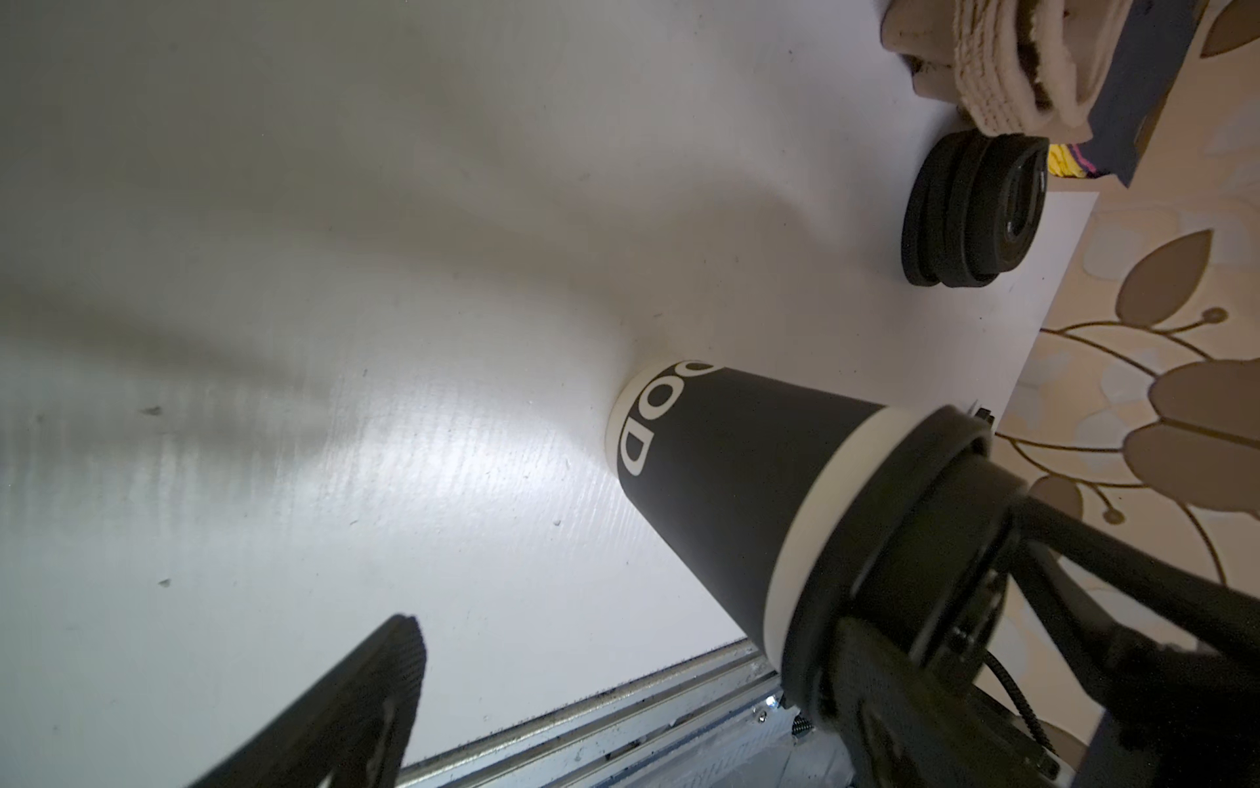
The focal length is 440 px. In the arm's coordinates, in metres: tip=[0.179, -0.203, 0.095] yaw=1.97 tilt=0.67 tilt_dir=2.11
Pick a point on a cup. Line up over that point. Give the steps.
Cup: at (722, 491)
Where the gripper would land: (484, 473)
Offset right in the picture ≈ 0.048 m
Offset up in the picture ≈ 0.009 m (measured in the arm's xy plane; from this camera angle, the point appears below the landing spot)
Picture right, in the arm's axes = (cos(yaw), sin(yaw)) = (cos(1.97), sin(1.97)) = (-0.389, 0.921)
Picture up, in the arm's axes = (-sin(yaw), cos(yaw)) = (-0.921, -0.389)
Move = offset right · picture right + offset up · picture up = 0.048 · (-0.389, 0.921) + 0.009 · (-0.921, -0.389) = (-0.027, 0.041) m
Goal = tip + move = (0.179, -0.203) + (-0.027, 0.041) = (0.152, -0.162) m
Distance to move = √((-0.027)² + 0.041²) = 0.049 m
Lined up already (within 0.02 m)? 0.049 ≥ 0.02, so no
